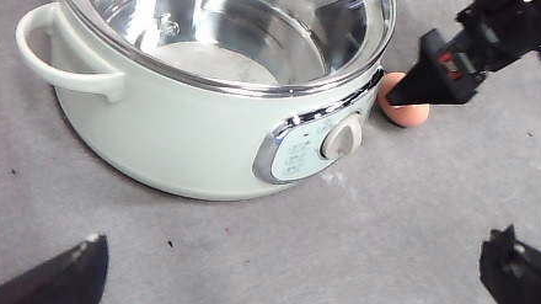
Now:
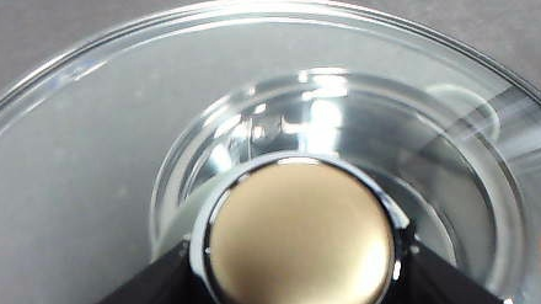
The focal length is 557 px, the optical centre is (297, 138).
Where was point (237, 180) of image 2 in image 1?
moved
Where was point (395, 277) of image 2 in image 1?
moved
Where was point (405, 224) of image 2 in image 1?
moved
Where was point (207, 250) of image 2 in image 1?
moved
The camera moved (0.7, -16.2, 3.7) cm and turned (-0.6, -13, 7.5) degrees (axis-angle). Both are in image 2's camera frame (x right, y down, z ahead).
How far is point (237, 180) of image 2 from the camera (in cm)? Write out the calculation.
Match in image 1: it moved, so can't triangulate
Depth by eye ≈ 12.7 cm
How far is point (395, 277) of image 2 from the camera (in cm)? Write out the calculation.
Match in image 1: it moved, so can't triangulate
Depth by eye ≈ 11.4 cm
